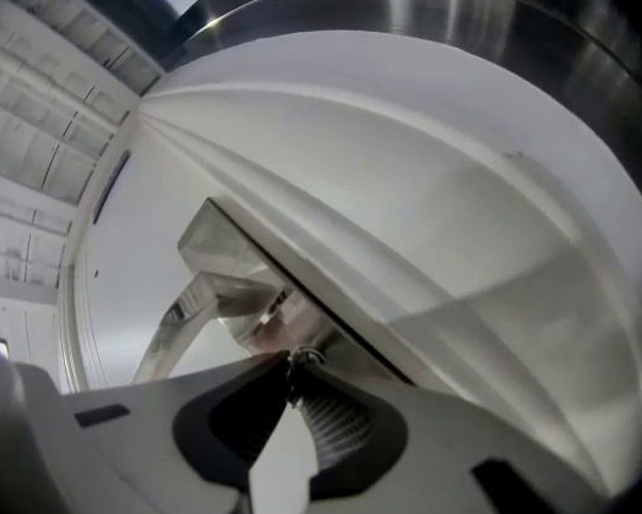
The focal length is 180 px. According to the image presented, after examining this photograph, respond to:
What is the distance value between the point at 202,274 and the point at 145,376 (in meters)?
0.099

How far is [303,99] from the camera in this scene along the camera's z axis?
0.366 ft

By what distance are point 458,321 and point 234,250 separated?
0.541 ft

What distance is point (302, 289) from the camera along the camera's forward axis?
0.129m

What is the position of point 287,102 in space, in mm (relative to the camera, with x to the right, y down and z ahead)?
(-22, -120, 117)

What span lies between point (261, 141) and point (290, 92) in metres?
0.046

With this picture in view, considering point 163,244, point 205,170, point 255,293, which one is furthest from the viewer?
point 163,244

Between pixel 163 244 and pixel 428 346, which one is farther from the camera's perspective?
pixel 163 244

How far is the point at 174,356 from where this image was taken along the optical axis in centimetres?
9.1

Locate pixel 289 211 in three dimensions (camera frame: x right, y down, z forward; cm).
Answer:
(-2.0, -3.0, 11.7)

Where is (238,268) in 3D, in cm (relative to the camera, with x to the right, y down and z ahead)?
(-6.9, 1.0, 14.3)

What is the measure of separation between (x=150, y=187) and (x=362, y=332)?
40.5 cm

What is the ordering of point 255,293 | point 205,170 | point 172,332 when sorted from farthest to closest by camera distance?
1. point 205,170
2. point 255,293
3. point 172,332

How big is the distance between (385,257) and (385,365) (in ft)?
0.223

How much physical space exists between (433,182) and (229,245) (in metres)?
0.157

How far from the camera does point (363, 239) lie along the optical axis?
99 mm

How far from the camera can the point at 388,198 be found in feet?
0.305

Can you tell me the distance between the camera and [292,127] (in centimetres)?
11.6

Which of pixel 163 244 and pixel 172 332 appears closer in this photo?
pixel 172 332

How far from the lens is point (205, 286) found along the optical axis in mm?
89

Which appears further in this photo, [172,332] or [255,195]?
[255,195]

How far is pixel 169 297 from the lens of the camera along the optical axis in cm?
17.3

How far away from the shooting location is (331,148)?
0.344 feet
